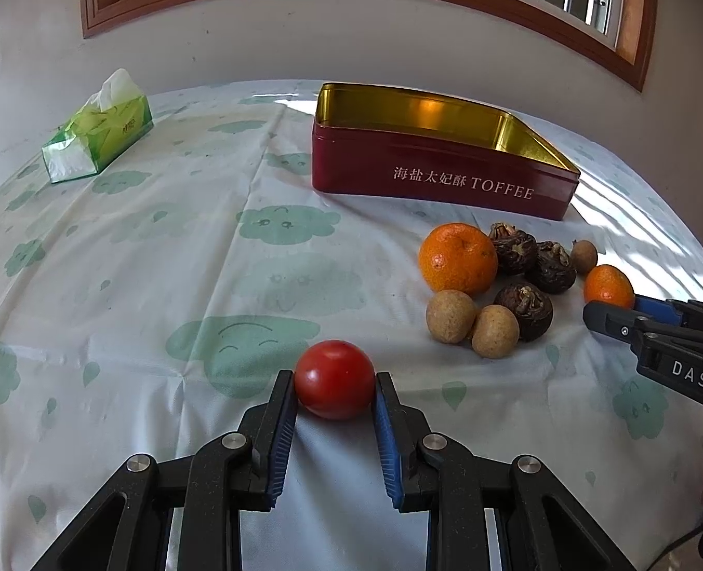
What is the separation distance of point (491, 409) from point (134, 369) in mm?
164

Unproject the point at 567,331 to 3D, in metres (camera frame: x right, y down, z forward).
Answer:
(0.130, 0.026, 0.159)

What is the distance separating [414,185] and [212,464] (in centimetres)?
21.7

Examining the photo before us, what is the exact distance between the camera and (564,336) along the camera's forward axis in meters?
0.156

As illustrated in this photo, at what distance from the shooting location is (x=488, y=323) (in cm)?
13.4

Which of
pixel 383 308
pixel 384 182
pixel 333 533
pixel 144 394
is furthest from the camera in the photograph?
pixel 384 182

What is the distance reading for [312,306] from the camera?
0.156 metres

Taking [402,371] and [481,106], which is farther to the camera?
[481,106]

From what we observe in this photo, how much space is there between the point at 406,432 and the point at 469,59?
30.95 inches

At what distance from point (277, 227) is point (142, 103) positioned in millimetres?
315

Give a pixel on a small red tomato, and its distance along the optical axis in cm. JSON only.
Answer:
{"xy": [333, 379], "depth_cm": 10.2}

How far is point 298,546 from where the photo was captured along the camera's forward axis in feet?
0.269

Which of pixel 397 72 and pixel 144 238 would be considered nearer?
pixel 144 238

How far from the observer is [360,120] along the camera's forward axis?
1.102ft

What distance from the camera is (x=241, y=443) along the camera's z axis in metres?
0.072

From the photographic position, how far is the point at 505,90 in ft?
1.997

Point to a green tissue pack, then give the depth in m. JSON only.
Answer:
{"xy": [97, 128], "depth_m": 0.236}

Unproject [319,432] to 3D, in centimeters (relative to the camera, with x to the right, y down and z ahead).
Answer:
(-1.2, 5.7, 11.4)

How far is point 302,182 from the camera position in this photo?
0.238m
